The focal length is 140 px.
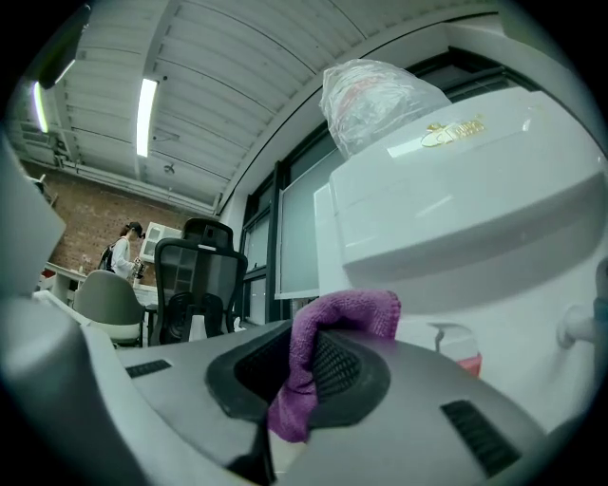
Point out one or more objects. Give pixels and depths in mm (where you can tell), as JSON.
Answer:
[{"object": "cloth", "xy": [335, 321], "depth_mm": 84}, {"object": "small gold script logo", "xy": [454, 128]}, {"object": "reddish band", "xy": [353, 93]}]

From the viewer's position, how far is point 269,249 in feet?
4.51

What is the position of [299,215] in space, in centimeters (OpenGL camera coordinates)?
(-4.6, 30.6, -132.2)

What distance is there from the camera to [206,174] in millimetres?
2086

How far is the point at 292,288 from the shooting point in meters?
1.17

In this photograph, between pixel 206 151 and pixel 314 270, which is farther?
pixel 206 151

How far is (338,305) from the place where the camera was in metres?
0.09

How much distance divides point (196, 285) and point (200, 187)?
261.0cm

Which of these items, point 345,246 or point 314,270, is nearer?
point 345,246

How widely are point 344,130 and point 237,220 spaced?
7.455 feet

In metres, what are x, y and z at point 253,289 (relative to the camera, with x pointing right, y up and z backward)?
(-0.683, -0.550, -1.814)

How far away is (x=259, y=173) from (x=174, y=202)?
1.88 meters

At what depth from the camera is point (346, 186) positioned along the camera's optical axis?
0.398ft

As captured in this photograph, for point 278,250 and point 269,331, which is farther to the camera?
point 278,250

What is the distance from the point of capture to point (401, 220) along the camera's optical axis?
0.08 metres

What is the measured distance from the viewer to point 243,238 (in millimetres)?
2096

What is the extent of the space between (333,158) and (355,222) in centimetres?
133.5

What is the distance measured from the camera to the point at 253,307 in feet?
5.68
